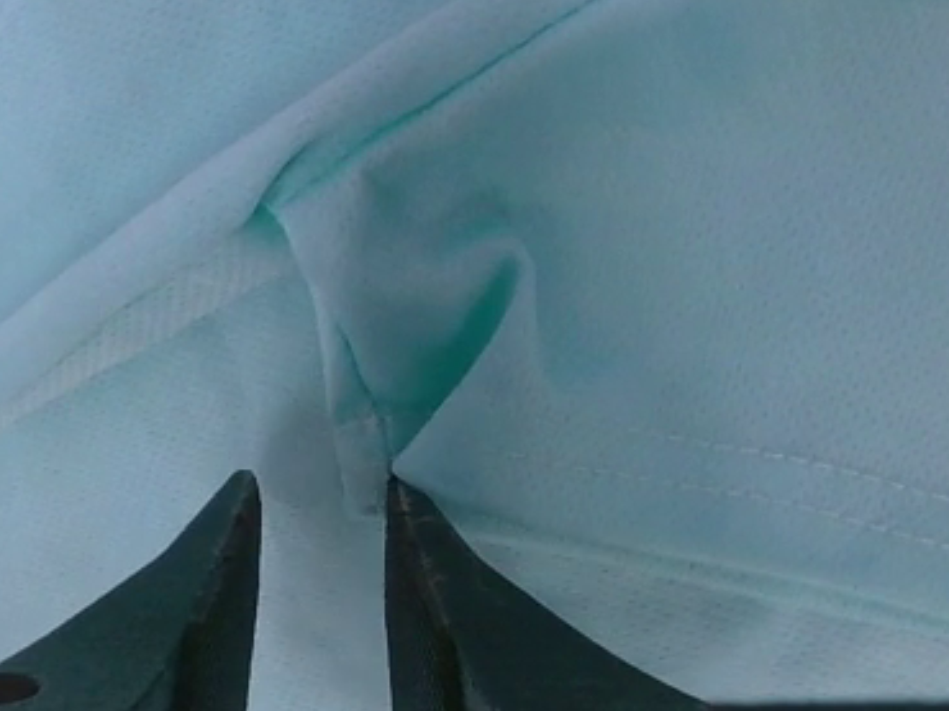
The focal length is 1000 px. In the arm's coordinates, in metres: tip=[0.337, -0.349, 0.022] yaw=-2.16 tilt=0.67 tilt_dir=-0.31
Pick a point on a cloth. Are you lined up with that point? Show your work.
Cloth: at (604, 147)
Spot straight below the gripper: (320, 511)
Gap right in the picture: about 0.038 m
Gap up in the picture: about 0.053 m
Picture right, in the arm's axes = (cos(yaw), sin(yaw)) = (cos(-2.16), sin(-2.16)) = (-0.556, -0.831)
Picture up, in the arm's axes = (-sin(yaw), cos(yaw)) = (0.831, -0.556)
Move = gap right * picture right + gap up * picture up = 0.038 * (-0.556, -0.831) + 0.053 * (0.831, -0.556) = (0.023, -0.061) m
New position = tip + move = (0.337, -0.349) + (0.023, -0.061) = (0.360, -0.410) m
Length of the move = sqrt(0.023^2 + (-0.061)^2) = 0.065 m
Lined up (within 0.02 m)? 0.065 >= 0.02, so no
